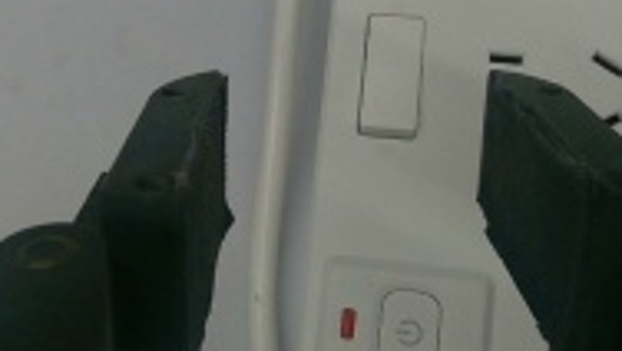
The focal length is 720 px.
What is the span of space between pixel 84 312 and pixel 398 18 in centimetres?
12.3

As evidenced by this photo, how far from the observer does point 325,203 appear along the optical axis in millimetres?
169

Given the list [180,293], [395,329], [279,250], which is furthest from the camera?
[279,250]

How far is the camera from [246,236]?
7.74 inches

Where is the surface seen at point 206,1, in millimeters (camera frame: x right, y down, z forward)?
(-30, -49, 200)

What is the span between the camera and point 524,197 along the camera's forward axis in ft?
0.299

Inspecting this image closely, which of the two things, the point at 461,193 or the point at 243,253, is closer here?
the point at 461,193

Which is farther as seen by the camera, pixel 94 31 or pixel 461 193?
pixel 94 31

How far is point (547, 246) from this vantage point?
8.4 centimetres

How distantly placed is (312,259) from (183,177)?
96mm

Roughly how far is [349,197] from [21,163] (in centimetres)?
9.9

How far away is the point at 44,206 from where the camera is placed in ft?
0.667

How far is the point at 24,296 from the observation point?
64mm

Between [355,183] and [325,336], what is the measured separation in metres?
0.035

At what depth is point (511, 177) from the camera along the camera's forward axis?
9.5 centimetres

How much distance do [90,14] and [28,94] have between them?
0.096ft

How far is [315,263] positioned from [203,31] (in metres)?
0.075

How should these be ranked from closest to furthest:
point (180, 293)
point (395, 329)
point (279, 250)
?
point (180, 293)
point (395, 329)
point (279, 250)

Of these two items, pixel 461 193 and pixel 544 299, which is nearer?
pixel 544 299

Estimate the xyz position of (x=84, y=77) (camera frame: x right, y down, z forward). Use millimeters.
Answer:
(-65, -28, 203)

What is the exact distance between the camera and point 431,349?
164 millimetres

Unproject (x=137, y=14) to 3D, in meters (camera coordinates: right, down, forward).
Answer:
(-0.050, -0.046, 0.202)

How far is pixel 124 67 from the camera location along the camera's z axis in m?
0.202
